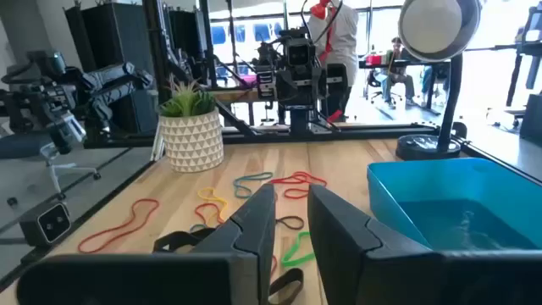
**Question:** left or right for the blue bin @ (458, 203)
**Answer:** right

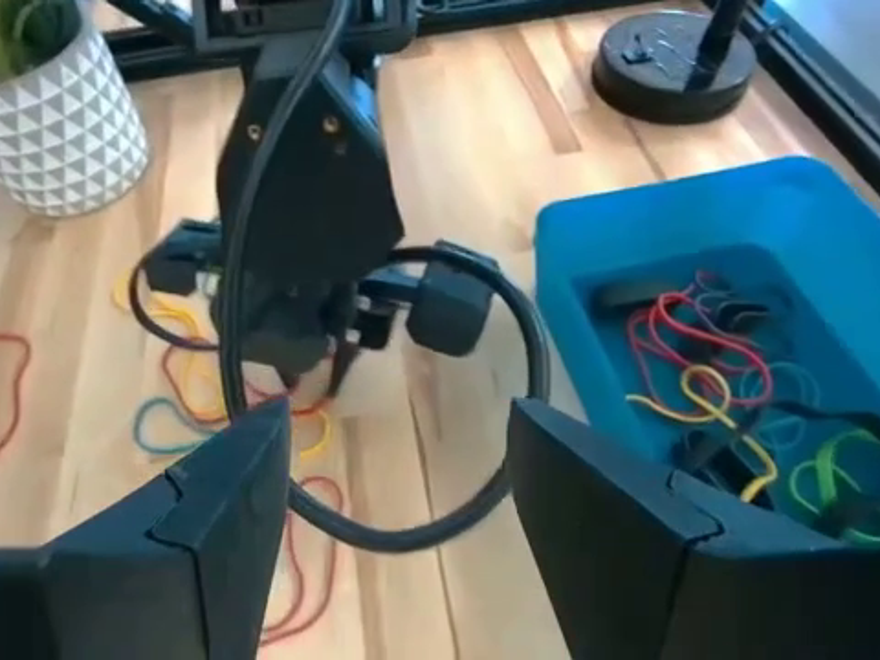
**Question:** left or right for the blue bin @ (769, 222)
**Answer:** right

